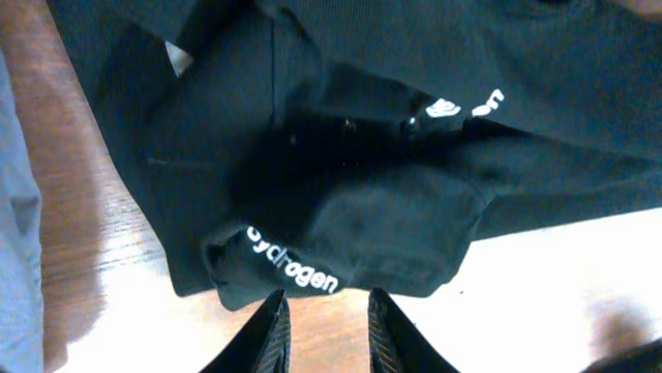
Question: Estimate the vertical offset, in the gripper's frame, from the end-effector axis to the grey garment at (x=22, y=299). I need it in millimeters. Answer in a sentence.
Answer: In the gripper frame, the vertical correction needed to align with the grey garment at (x=22, y=299) is 32 mm down.

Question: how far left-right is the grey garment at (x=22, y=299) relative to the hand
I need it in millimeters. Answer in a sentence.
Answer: Compared with the fingertips, the grey garment at (x=22, y=299) sits off to the side by 130 mm to the left.

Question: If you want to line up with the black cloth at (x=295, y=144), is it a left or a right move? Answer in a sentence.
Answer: To line up with the black cloth at (x=295, y=144), the gripper must shift left.

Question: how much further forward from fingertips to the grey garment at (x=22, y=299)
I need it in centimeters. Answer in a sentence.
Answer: In the gripper's forward direction, the gap from the tips to the grey garment at (x=22, y=299) measures 3.4 cm.

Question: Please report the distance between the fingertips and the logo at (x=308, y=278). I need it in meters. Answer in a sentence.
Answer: Measured at the fingertips, my distance to the logo at (x=308, y=278) is 0.078 m.

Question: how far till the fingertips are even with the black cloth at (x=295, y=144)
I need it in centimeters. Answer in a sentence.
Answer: Depth-wise, along the approach, the black cloth at (x=295, y=144) lies in front of the fingers by 10.1 cm.

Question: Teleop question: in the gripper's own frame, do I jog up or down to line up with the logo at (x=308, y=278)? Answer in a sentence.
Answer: In gripper coordinates, the vertical direction toward the logo at (x=308, y=278) is down.

